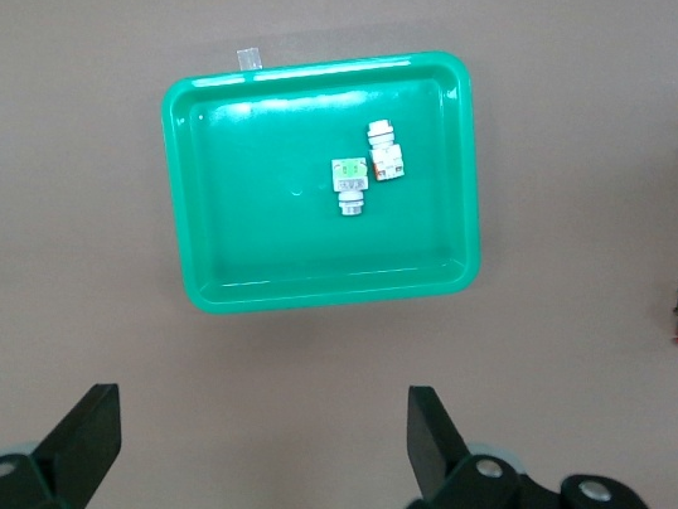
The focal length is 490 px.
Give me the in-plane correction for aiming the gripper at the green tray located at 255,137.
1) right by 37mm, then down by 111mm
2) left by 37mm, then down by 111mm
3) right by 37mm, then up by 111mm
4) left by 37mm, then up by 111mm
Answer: 4
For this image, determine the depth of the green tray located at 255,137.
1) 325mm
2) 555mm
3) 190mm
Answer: 2
